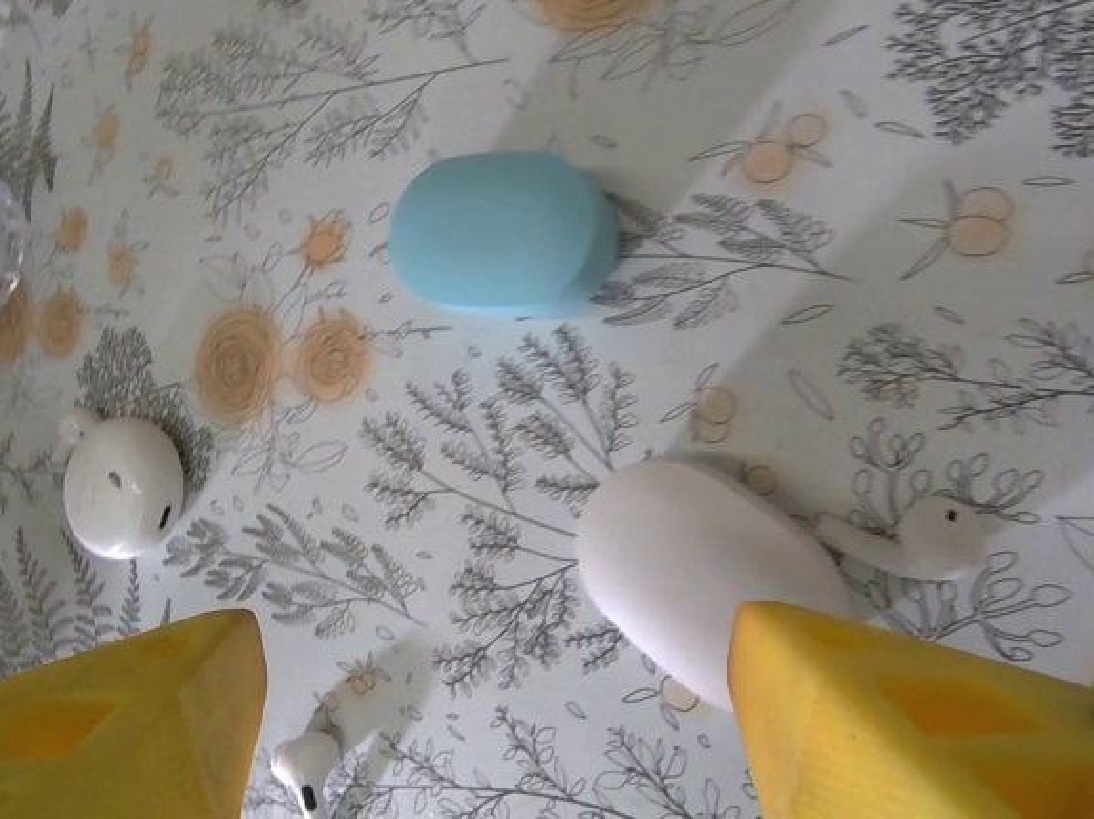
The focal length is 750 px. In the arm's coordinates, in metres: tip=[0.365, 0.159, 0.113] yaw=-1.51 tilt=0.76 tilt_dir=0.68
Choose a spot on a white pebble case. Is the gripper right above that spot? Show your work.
White pebble case: pixel (692, 556)
Where the gripper would land: (660, 575)
Error right in the picture ≈ 0.007 m
Error up in the picture ≈ 0.005 m
Picture right, in the arm's axes = (cos(yaw), sin(yaw)) = (cos(-1.51), sin(-1.51)) = (0.061, -0.998)
Picture up, in the arm's axes = (-sin(yaw), cos(yaw)) = (0.998, 0.061)
Move = error right * picture right + error up * picture up = 0.007 * (0.061, -0.998) + 0.005 * (0.998, 0.061) = (0.005, -0.007) m
Goal = tip + move = (0.365, 0.159) + (0.005, -0.007) = (0.370, 0.152) m
Distance to move = sqrt(0.005^2 + (-0.007)^2) = 0.009 m
Lined up (within 0.02 m)? 0.009 < 0.02, so yes
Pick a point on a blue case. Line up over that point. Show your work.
Blue case: pixel (503, 230)
Where the gripper would land: (660, 575)
Error right in the picture ≈ -0.034 m
Error up in the picture ≈ 0.081 m
Picture right, in the arm's axes = (cos(yaw), sin(yaw)) = (cos(-1.51), sin(-1.51)) = (0.061, -0.998)
Picture up, in the arm's axes = (-sin(yaw), cos(yaw)) = (0.998, 0.061)
Move = error right * picture right + error up * picture up = -0.034 * (0.061, -0.998) + 0.081 * (0.998, 0.061) = (0.079, 0.039) m
Goal = tip + move = (0.365, 0.159) + (0.079, 0.039) = (0.444, 0.198) m
Distance to move = sqrt(0.079^2 + 0.039^2) = 0.088 m
Lined up before moving (within 0.02 m)? 0.088 >= 0.02, so no
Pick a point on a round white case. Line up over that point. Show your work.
Round white case: pixel (121, 485)
Where the gripper would land: (660, 575)
Error right in the picture ≈ -0.185 m
Error up in the picture ≈ 0.021 m
Picture right, in the arm's axes = (cos(yaw), sin(yaw)) = (cos(-1.51), sin(-1.51)) = (0.061, -0.998)
Picture up, in the arm's axes = (-sin(yaw), cos(yaw)) = (0.998, 0.061)
Move = error right * picture right + error up * picture up = -0.185 * (0.061, -0.998) + 0.021 * (0.998, 0.061) = (0.010, 0.186) m
Goal = tip + move = (0.365, 0.159) + (0.010, 0.186) = (0.375, 0.345) m
Distance to move = sqrt(0.010^2 + 0.186^2) = 0.186 m
Lined up before moving (within 0.02 m)? 0.186 >= 0.02, so no
